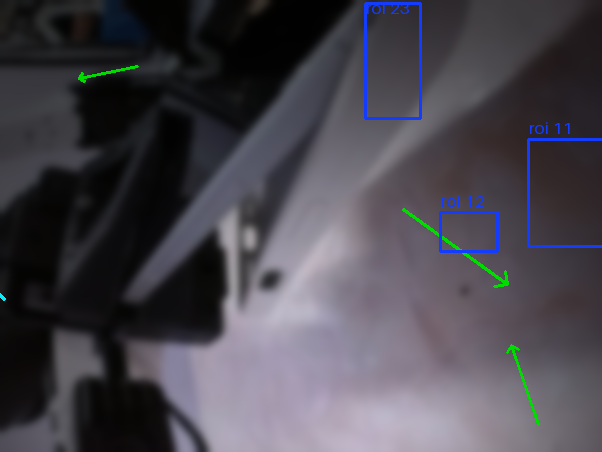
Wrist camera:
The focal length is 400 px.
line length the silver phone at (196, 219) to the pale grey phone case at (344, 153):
1.5 inches.
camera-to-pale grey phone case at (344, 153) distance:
2.3 inches.
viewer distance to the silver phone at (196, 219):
3.2 inches.
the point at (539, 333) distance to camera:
4.3 inches.
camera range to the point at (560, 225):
4.0 inches.
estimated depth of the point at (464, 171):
5.3 inches.
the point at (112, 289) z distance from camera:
5.0 inches.
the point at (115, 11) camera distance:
28.1 inches.
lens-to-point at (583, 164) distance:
3.7 inches.
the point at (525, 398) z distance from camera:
4.4 inches.
